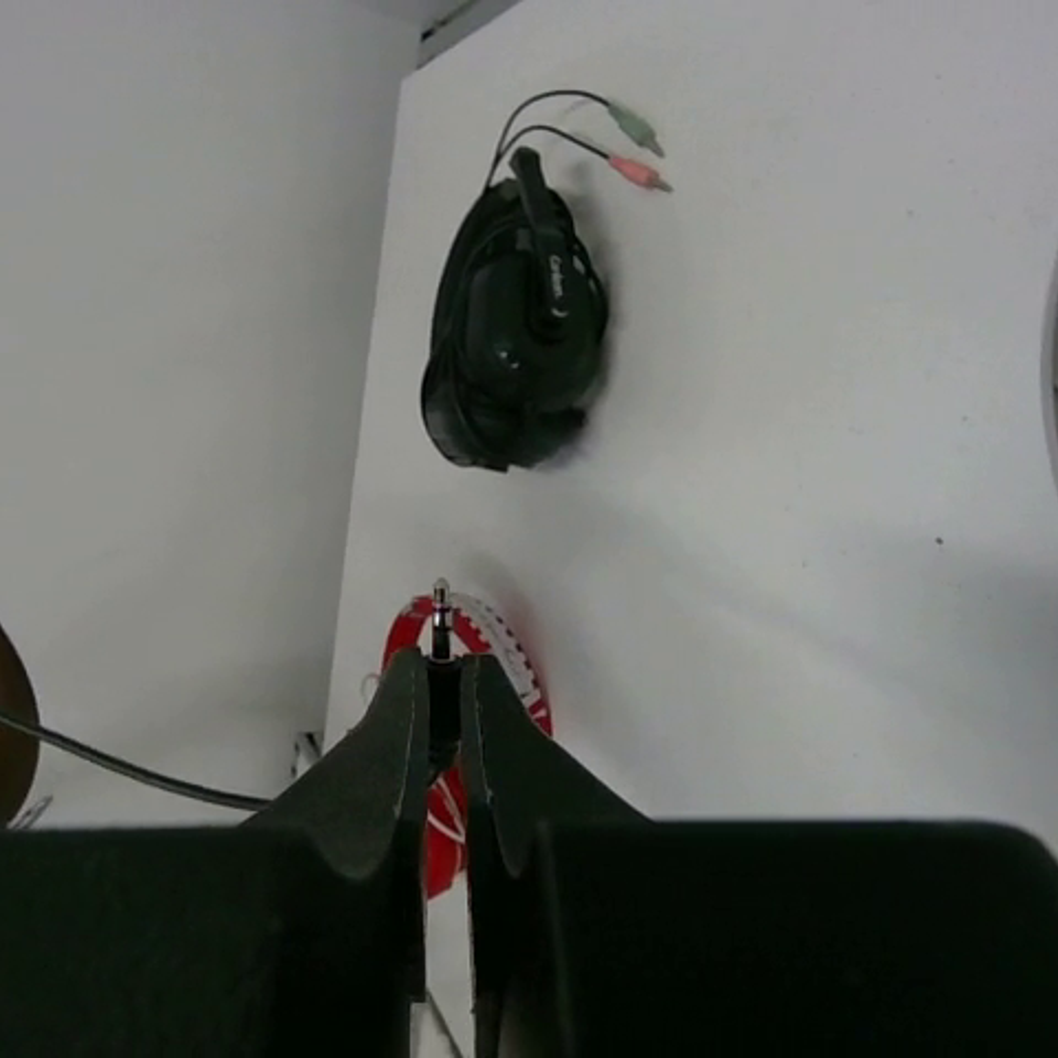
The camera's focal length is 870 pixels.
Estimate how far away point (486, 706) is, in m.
0.111
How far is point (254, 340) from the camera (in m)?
0.899
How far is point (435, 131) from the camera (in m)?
0.703
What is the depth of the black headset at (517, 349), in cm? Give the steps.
Physical span ≈ 15.3 cm
Endpoints: (498, 469), (546, 180)
Apparent span = √((546 − 498)² + (469 − 180)²) = 293 px
Distance from the camera = focal length × physical span ÷ apparent span = 870 × 15.3 ÷ 293 = 45.4 cm
